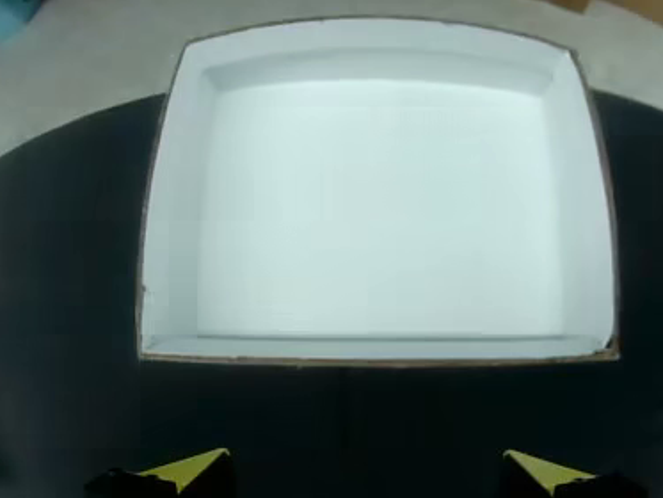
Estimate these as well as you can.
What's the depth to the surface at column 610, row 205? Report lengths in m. 0.245 metres
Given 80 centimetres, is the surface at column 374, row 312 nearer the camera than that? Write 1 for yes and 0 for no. 1
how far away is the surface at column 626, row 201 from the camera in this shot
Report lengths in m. 0.336 metres
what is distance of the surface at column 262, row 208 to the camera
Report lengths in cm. 37.0 centimetres
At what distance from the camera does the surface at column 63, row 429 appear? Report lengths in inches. 14.2 inches
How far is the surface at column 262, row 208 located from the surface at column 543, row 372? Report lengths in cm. 32.5 centimetres
